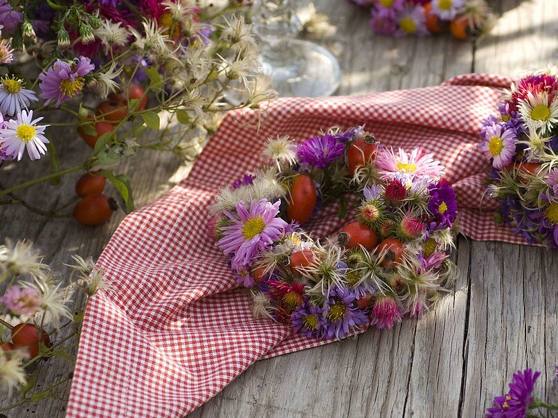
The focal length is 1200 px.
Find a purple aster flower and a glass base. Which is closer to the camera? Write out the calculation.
Purple aster flower: at (250, 231), depth ~ 66.9 cm
Glass base: at (304, 71), depth ~ 83.4 cm
Depths: 66.9 < 83.4
Closer: purple aster flower
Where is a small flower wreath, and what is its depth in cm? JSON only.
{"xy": [347, 258], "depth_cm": 65.2}
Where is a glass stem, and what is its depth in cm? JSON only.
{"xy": [277, 28], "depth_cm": 81.8}
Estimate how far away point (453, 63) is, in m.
0.848
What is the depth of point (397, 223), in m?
0.661
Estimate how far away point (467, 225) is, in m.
0.723
